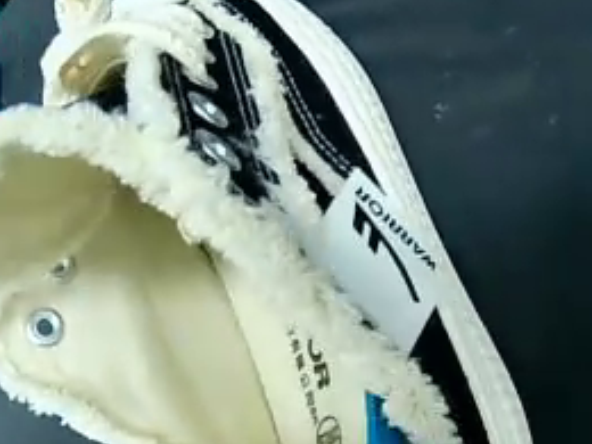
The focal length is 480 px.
Which is more close to camera, the spot at (511, 26) or the spot at (5, 331)?
the spot at (5, 331)
Along the viewing direction, how far away is the spot at (565, 140)?
13.1cm
Depth to the spot at (319, 101), please.
13.9cm
